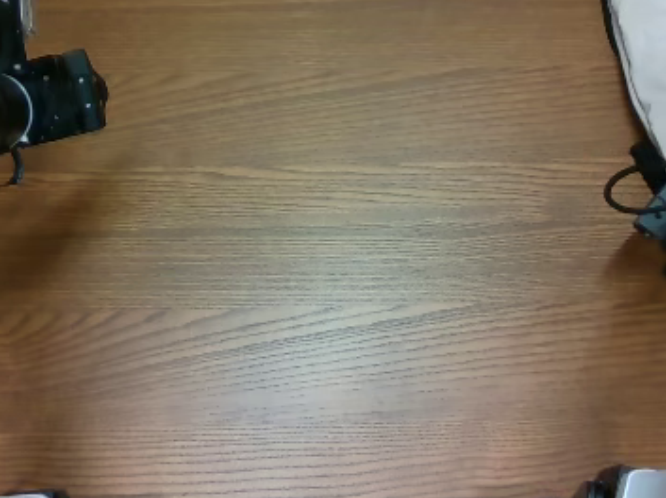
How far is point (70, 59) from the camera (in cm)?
70.8
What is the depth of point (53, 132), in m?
0.693
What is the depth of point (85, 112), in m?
0.706
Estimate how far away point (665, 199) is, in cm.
82.5
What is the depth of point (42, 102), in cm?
69.1
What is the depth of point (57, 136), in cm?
69.3
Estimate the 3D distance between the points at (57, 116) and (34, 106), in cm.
1.9
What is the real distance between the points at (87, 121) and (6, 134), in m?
0.078
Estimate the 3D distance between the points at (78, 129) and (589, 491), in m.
0.513
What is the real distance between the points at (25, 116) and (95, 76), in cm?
10.4
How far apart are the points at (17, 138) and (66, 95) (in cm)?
5.1
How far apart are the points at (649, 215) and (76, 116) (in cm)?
54.2
